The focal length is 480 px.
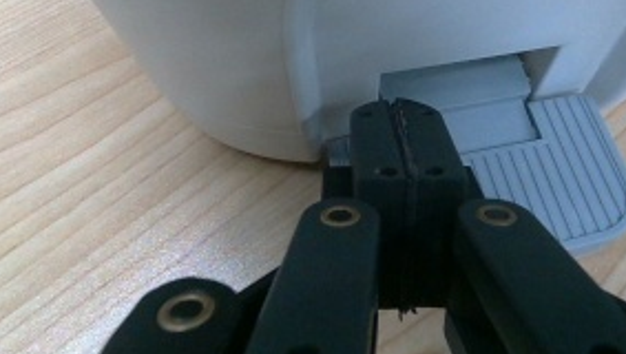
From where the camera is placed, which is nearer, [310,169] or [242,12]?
[242,12]

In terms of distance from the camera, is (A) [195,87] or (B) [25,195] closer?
(A) [195,87]

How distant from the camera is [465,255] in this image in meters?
0.07

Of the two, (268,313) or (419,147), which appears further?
(419,147)

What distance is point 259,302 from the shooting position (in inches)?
2.78

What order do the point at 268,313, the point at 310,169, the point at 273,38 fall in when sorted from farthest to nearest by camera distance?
the point at 310,169, the point at 273,38, the point at 268,313

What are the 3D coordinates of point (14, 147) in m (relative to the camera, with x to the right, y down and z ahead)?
(-0.083, -0.009, 0.142)

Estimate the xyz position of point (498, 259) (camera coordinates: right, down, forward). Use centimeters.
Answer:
(2.5, 1.1, 6.4)

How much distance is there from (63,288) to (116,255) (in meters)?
0.01

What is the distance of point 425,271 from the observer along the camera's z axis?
83mm

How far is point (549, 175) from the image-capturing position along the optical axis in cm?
10.7

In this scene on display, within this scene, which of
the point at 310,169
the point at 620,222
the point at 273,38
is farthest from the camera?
the point at 310,169

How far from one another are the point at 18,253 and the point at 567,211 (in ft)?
0.43

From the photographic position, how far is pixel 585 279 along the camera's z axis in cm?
5.9

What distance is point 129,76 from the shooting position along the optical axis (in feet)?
0.49

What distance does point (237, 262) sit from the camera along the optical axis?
4.69 inches

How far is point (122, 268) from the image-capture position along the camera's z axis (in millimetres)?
122

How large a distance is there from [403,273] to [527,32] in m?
0.06

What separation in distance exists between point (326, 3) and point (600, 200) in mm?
76

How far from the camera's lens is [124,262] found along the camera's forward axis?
123 mm

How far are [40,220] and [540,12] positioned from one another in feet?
0.42

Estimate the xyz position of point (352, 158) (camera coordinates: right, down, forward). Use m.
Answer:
(0.007, -0.003, 0.085)

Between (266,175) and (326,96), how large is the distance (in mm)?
35
